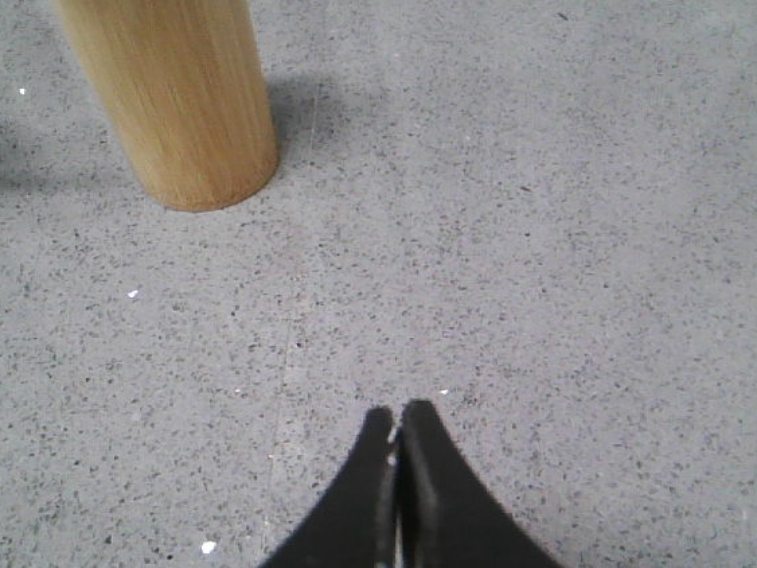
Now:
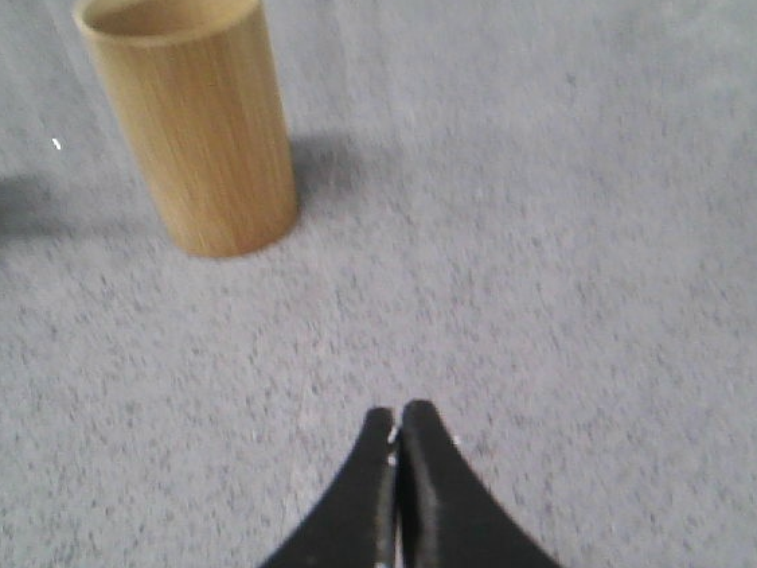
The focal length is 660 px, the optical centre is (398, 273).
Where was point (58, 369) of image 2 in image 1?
[35, 327]
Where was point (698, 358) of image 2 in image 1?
[688, 305]
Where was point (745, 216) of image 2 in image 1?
[739, 157]
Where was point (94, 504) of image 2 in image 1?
[78, 463]
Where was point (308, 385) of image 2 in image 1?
[292, 339]
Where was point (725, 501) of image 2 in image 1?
[712, 447]
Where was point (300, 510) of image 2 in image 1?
[287, 465]
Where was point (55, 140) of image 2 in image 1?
[21, 88]
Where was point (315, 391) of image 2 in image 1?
[299, 345]
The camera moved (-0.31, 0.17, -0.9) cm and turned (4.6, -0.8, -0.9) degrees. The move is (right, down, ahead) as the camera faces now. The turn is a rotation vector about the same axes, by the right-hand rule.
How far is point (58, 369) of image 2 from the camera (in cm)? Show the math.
Match in image 1: (35, 327)
Lens distortion: small
With the camera's turn undone = (35, 327) rotated by (-4.6, 0.8, 0.9) degrees = (42, 375)
Disparity in x = 42 - 58 = -16 px
Pixels from centre = 42 - 398 = -356 px
Depth = (focal length * move right - pixels from centre * move ahead) / disparity = (660 * (-0.31) - (-356) * (-0.9)) / (-16) = (-204.6 - 320.4) / (-16) = -525 / (-16) = 32.8 cm
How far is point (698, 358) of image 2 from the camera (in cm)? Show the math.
Match in image 1: (688, 305)
Lens distortion: small
With the camera's turn undone = (688, 305) rotated by (-4.6, 0.8, 0.9) degrees = (700, 364)
Disparity in y = 364 - 358 = 6 px, too small to triangulate
Depth by eye: about 31.9 cm
